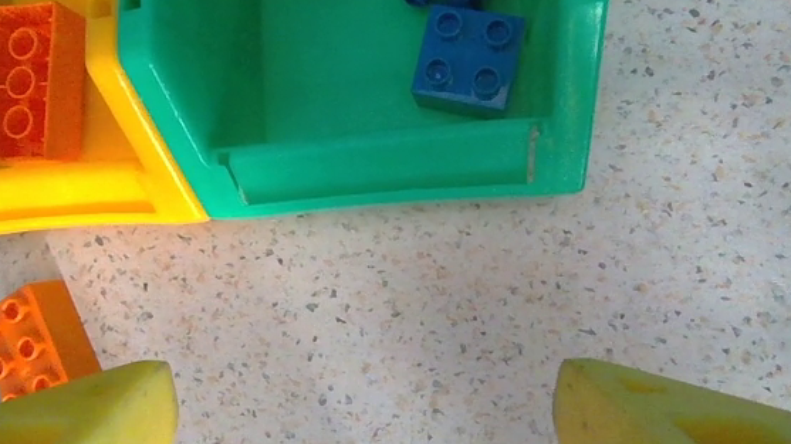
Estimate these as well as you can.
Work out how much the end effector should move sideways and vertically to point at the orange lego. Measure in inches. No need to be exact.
Left 5 inches; up 0 inches

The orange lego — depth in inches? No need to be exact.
9 inches

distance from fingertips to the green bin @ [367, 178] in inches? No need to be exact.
3 inches

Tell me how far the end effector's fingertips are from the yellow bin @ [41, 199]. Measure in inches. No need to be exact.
6 inches

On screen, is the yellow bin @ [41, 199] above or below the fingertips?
Above

